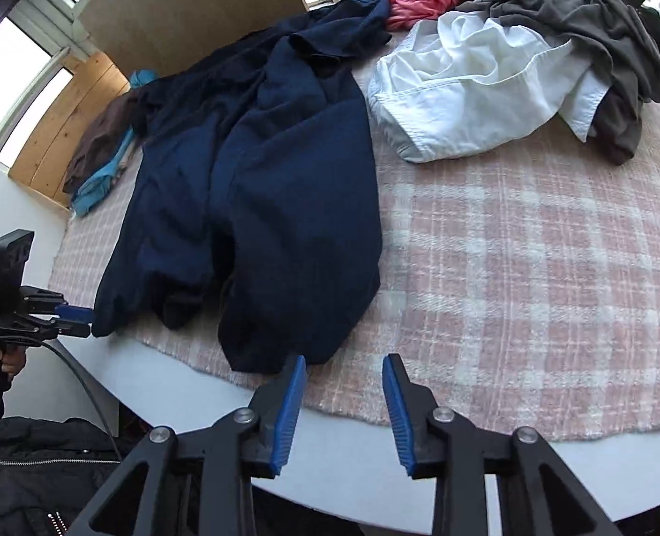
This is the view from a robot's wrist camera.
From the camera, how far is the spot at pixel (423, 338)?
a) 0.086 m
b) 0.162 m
b) 0.162 m

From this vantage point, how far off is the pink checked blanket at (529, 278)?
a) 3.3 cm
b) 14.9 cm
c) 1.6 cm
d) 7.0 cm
b) 14.9 cm

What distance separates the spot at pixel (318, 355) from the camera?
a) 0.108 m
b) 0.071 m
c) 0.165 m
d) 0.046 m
c) 0.165 m

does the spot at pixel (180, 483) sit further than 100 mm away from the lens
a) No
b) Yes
a) No

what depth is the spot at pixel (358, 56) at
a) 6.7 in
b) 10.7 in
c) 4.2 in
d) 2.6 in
b) 10.7 in

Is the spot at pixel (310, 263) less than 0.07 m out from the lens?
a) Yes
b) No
b) No

